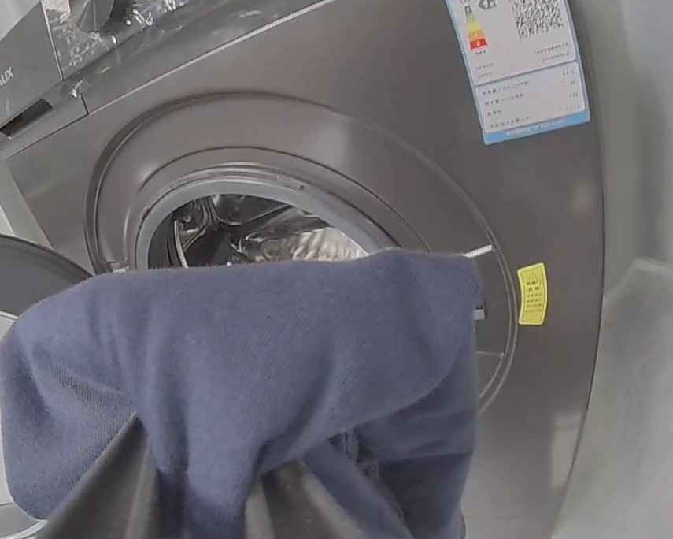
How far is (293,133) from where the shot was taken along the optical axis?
0.288 metres

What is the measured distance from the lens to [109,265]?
0.453 m

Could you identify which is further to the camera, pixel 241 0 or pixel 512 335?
pixel 512 335

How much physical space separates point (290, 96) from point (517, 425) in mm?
362

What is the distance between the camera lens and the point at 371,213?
1.040 ft

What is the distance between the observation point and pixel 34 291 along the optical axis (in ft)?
1.227

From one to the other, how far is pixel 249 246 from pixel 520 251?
546 millimetres

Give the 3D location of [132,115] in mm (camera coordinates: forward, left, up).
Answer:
(300, 168, 130)

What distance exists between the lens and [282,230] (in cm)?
71.8

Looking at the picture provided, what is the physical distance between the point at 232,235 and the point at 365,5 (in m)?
0.574

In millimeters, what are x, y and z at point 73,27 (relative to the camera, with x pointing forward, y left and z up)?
(254, 210, 202)

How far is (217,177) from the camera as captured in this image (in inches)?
12.83

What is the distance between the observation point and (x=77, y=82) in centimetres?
28.5

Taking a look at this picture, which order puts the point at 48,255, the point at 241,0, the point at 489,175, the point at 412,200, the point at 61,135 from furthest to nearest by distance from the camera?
1. the point at 48,255
2. the point at 61,135
3. the point at 412,200
4. the point at 489,175
5. the point at 241,0

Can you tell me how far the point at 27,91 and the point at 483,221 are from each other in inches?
16.78

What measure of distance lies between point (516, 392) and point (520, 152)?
219 mm

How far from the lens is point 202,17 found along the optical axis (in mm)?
235

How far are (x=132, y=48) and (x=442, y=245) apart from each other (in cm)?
28.0

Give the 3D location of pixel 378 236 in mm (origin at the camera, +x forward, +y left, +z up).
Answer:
(323, -32, 24)

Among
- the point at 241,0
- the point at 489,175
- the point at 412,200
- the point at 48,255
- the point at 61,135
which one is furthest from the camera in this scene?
the point at 48,255

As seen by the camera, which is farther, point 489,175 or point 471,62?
point 489,175

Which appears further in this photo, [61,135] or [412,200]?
[61,135]

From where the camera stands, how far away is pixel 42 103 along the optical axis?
31.3 centimetres
